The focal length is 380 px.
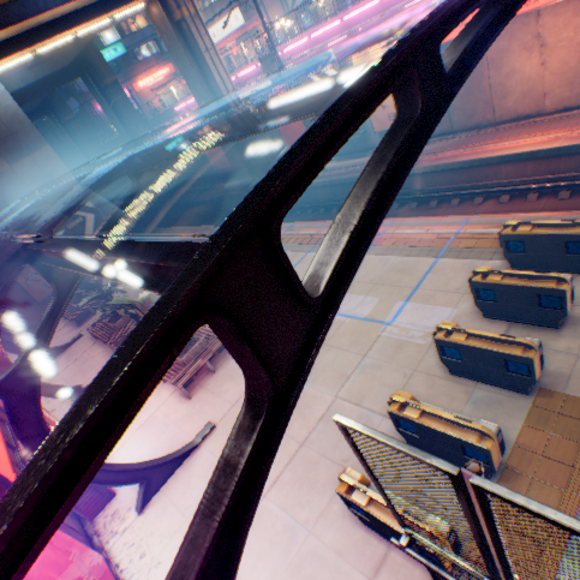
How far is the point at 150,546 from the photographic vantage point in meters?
8.89

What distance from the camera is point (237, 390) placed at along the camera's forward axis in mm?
12034

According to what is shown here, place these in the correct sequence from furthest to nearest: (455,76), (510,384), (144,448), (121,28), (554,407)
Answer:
(121,28), (144,448), (510,384), (554,407), (455,76)

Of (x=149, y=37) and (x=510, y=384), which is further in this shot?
(x=149, y=37)

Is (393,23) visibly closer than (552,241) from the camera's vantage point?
Yes

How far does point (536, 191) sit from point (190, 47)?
20955 millimetres

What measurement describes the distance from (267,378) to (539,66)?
1941cm

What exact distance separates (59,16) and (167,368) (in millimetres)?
24343

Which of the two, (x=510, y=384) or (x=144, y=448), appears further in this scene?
(x=144, y=448)

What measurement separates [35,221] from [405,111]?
1183 inches

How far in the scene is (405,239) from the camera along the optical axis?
580 inches

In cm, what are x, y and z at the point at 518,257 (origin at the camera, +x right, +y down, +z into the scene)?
(616, -84, 1064)

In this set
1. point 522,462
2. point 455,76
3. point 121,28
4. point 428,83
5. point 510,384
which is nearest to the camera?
point 428,83

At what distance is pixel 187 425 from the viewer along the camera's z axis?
1174 centimetres

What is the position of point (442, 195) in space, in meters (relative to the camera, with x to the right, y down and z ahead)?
(6.93, -4.26, 18.00)

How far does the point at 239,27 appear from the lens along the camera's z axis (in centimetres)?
4079

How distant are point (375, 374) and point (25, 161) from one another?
28.2 metres

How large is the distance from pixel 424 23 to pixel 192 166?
33.5 m

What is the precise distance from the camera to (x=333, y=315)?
3262 mm

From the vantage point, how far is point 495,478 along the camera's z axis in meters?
7.00

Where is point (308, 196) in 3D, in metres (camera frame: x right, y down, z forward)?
(1.14, -6.02, 25.46)

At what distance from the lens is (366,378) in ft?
33.3

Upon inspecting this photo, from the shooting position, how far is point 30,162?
86.8ft
